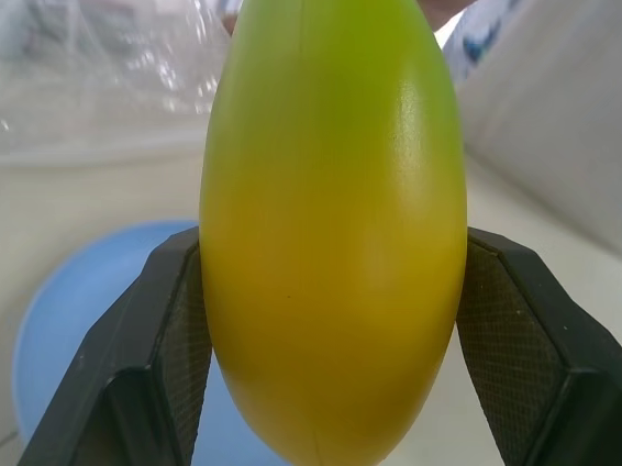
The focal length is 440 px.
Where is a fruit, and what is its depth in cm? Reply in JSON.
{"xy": [333, 221], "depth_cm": 6.6}
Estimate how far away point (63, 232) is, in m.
0.28
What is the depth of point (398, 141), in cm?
6.6
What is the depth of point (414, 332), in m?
0.07
